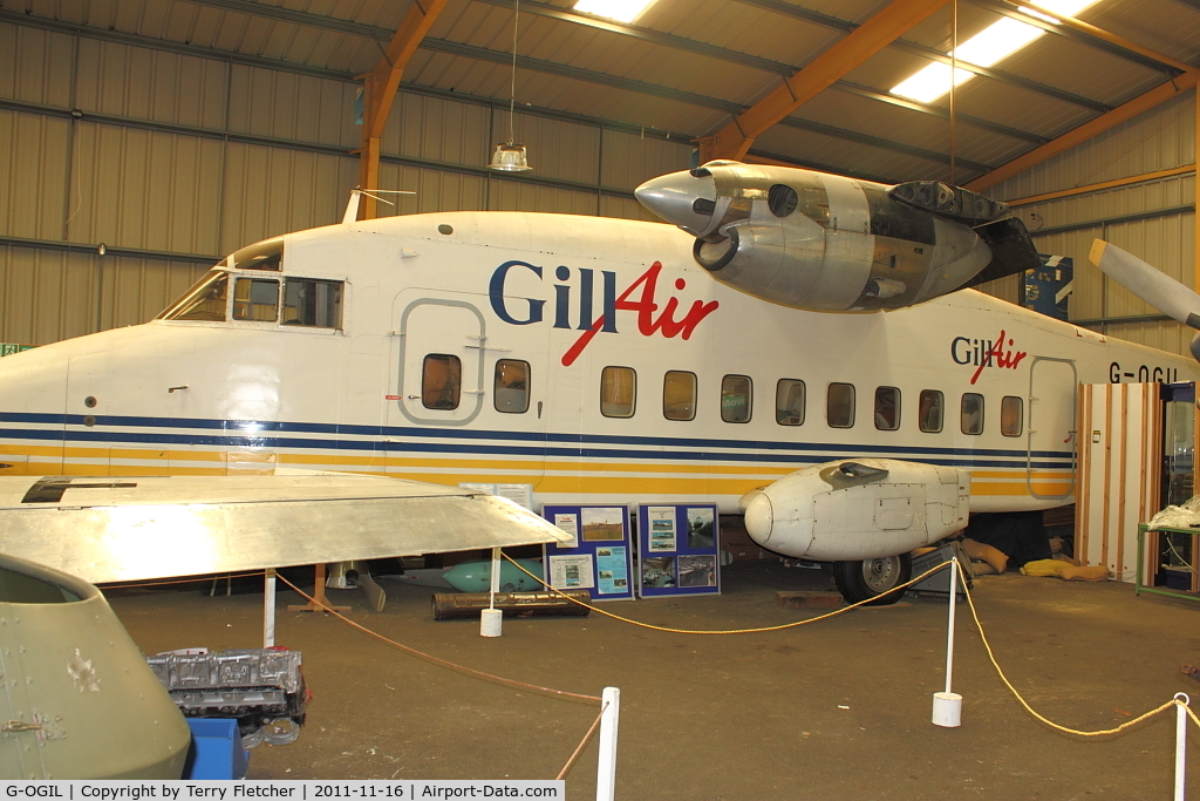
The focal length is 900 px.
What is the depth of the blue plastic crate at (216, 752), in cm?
404.3
